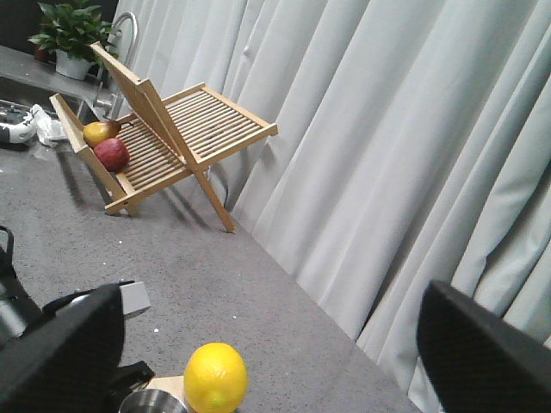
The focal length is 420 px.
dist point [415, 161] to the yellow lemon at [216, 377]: 18.7 in
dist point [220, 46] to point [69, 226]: 28.9 in
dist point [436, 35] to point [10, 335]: 28.4 in
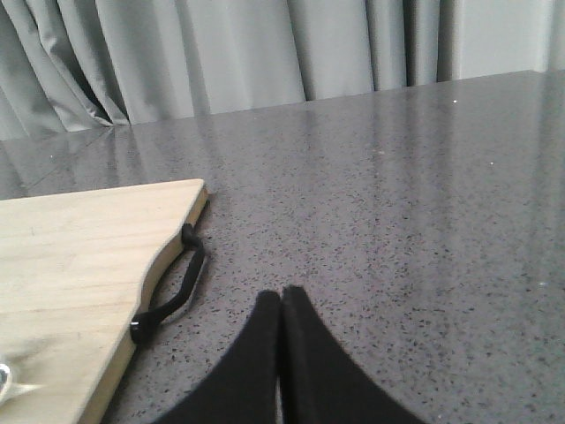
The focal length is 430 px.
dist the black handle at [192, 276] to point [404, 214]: 6.3 in
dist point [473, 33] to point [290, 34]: 10.8 in
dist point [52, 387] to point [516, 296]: 9.0 in
